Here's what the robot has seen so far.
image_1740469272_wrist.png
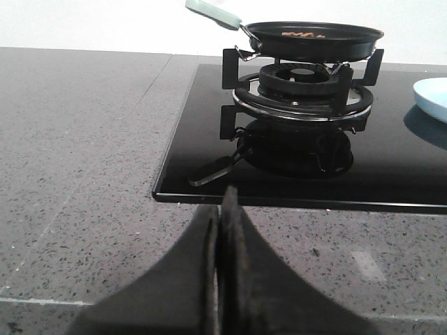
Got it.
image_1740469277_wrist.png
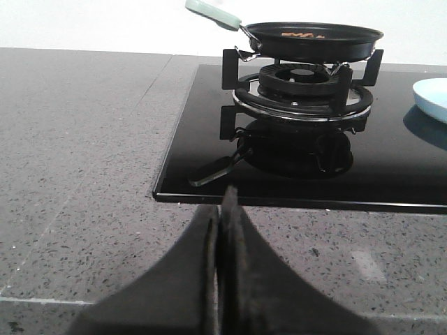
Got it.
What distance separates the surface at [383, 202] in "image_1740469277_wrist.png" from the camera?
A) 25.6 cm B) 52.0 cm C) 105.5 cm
A
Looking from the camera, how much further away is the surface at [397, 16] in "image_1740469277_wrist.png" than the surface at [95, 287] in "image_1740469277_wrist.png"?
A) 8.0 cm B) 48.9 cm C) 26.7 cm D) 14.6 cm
B
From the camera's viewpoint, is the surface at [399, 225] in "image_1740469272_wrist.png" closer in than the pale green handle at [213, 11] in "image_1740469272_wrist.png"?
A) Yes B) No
A
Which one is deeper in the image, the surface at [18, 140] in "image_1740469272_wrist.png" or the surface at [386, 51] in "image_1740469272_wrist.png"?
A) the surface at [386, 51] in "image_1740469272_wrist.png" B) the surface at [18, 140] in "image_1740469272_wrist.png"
A
